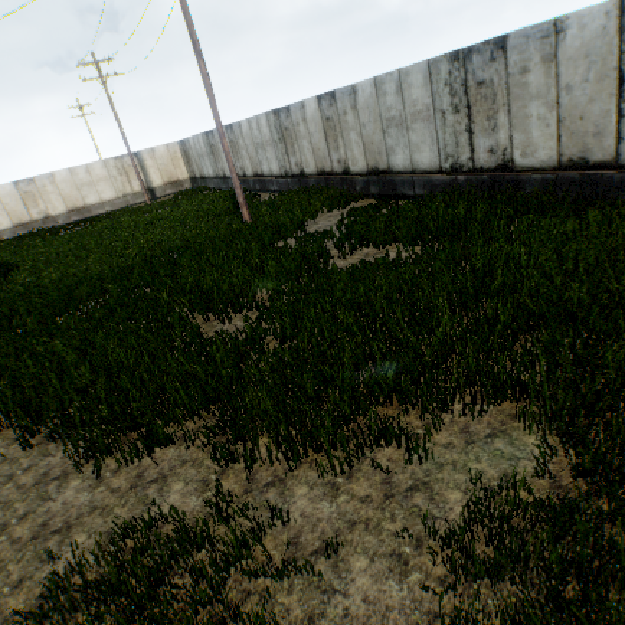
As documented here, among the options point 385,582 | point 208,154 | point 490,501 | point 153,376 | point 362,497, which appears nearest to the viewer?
point 385,582

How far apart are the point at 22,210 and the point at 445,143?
31874 mm

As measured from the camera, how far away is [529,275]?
6728 mm

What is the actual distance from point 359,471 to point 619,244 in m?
5.70

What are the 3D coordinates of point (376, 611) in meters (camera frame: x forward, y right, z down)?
(3.18, 0.45, 2.09)

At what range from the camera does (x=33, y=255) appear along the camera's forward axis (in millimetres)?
20730

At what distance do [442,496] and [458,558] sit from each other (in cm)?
81

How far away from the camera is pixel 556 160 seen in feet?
33.4

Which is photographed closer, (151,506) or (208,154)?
(151,506)

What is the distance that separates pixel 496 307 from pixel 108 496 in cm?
542

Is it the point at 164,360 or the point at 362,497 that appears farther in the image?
the point at 164,360

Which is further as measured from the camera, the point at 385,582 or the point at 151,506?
the point at 151,506

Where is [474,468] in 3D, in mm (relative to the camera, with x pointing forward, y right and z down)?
(3937, 1397, 1347)

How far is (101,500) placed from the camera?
16.3ft

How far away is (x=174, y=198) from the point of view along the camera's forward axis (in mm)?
33063

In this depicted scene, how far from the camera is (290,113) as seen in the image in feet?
64.3

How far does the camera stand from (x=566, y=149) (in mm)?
9899

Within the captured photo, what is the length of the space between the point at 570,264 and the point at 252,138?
20.5m

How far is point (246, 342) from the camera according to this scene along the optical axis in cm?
741

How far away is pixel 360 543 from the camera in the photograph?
3.71m

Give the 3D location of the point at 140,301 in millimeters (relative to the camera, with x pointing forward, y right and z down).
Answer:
(10645, -3959, -249)

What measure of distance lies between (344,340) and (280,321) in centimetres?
147

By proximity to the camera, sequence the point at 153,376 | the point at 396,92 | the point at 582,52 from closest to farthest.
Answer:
the point at 153,376 < the point at 582,52 < the point at 396,92
